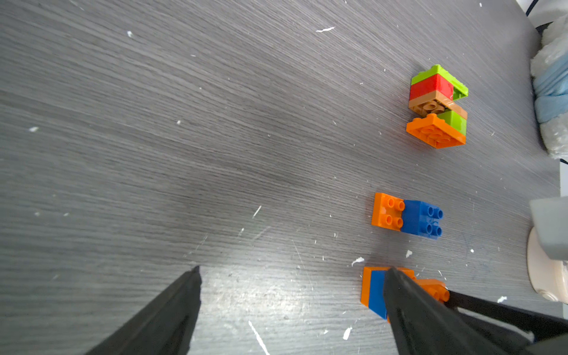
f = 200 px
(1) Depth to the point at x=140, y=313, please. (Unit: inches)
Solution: about 2.6 inches
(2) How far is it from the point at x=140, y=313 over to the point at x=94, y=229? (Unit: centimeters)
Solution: about 7.7 centimeters
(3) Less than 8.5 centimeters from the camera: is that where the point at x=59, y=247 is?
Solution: nope
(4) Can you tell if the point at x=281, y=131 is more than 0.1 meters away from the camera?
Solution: yep
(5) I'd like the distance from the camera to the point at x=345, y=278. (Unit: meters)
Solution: about 0.185 meters
